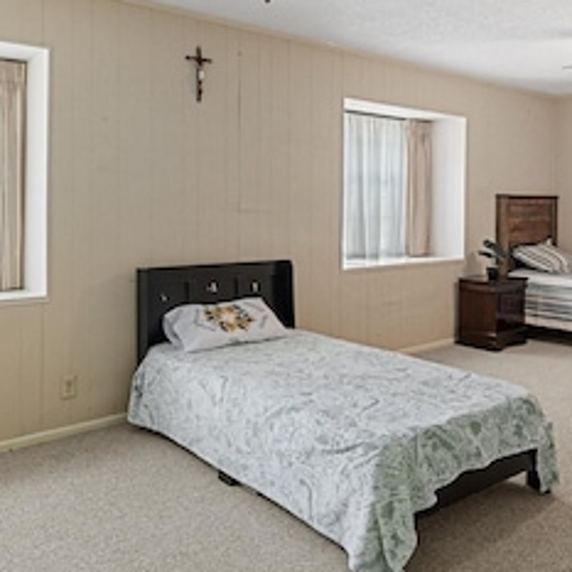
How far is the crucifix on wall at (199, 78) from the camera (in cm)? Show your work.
Edges: (190, 53), (201, 102)
True size ≈ 31.2 cm
Size in the image = √((201 − 190)² + (102 − 53)²) = 50 px
Focal length ≈ 680 px
Distance = focal length × true size ÷ size in the image = 680 × 31.2 ÷ 50 = 424.3 cm
